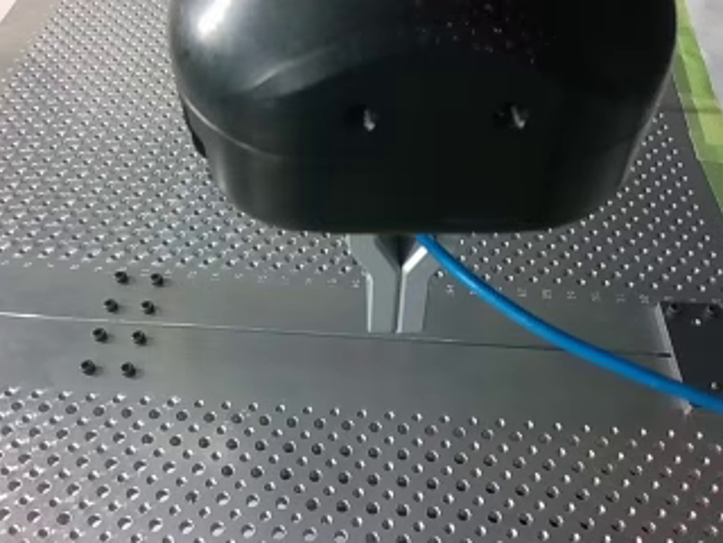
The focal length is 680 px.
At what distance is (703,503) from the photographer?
46.2cm

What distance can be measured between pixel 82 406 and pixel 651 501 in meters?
0.40

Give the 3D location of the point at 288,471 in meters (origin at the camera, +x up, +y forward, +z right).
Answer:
(-0.137, 0.465, -0.050)

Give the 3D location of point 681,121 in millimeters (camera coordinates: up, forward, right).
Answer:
(158, 741, 336)

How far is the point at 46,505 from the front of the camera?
443 mm

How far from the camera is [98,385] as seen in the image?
504mm

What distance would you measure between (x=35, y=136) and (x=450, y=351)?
1.551ft

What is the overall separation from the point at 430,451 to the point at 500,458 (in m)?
0.05

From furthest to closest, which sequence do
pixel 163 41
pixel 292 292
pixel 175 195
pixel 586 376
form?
pixel 163 41 → pixel 175 195 → pixel 292 292 → pixel 586 376

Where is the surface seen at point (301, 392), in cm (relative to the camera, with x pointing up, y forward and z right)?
(-9.0, 50.7, -4.5)

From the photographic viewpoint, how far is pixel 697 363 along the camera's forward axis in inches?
20.93

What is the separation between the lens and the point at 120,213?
624 mm

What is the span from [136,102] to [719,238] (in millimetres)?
591

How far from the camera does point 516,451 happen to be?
1.578 feet

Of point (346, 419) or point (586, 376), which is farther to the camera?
point (586, 376)

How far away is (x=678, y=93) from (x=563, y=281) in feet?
1.08

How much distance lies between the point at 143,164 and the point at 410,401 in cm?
36.1

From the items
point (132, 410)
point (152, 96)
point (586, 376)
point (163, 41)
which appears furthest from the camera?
point (163, 41)

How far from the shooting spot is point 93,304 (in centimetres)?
55.4

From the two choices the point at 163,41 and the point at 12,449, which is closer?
the point at 12,449

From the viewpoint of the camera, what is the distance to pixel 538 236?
623mm

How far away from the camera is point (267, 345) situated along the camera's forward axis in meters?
0.53
